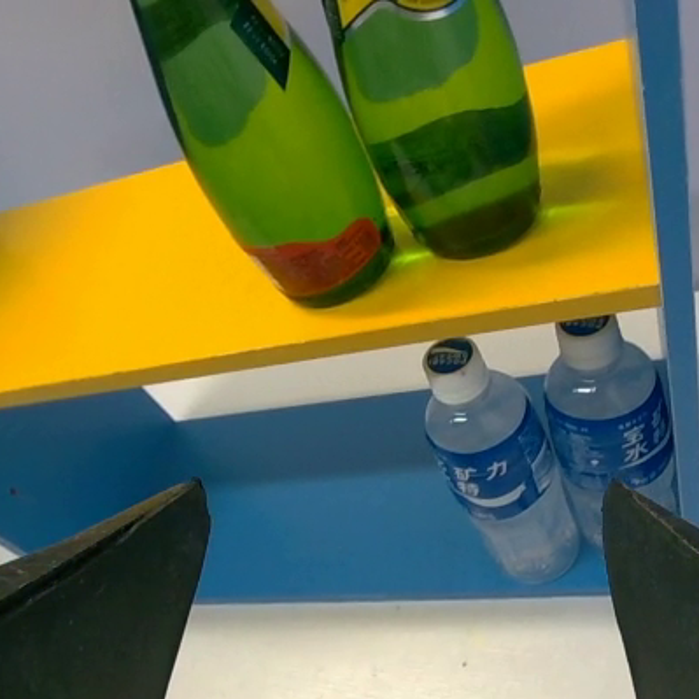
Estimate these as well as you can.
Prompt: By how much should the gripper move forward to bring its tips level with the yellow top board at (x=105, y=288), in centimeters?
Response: 22.4 cm

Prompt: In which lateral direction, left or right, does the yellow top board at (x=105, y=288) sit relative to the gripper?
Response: left

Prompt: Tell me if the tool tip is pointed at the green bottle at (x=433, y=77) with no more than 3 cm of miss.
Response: yes

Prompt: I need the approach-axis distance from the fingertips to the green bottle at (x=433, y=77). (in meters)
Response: 0.162 m

